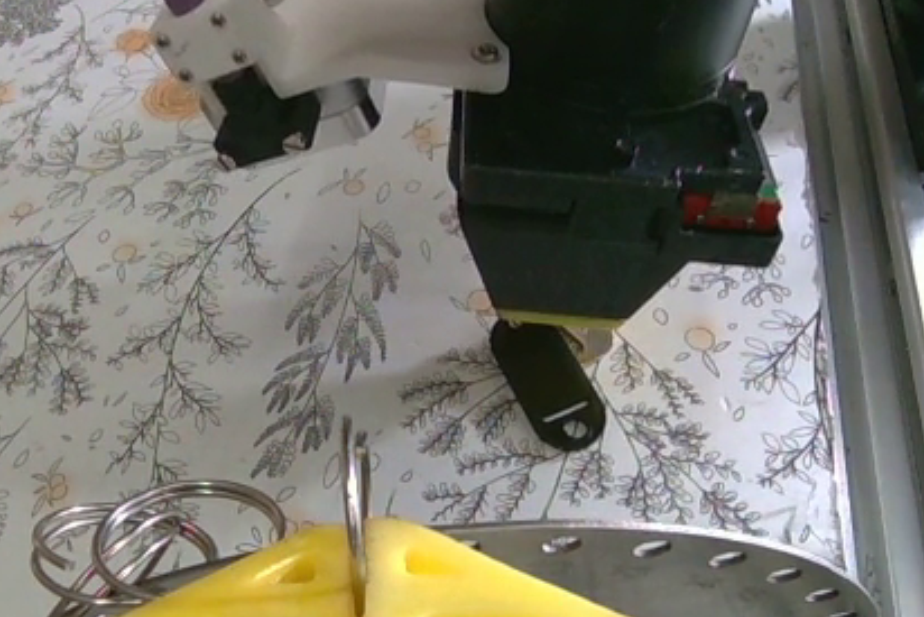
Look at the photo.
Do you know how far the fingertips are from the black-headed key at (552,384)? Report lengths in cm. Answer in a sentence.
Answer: The straight-line distance between the gripper tips and the black-headed key at (552,384) is 17.4 cm.
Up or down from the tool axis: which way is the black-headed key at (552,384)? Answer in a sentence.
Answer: To aim directly at the black-headed key at (552,384), the end effector must shift, in its own frame, down.
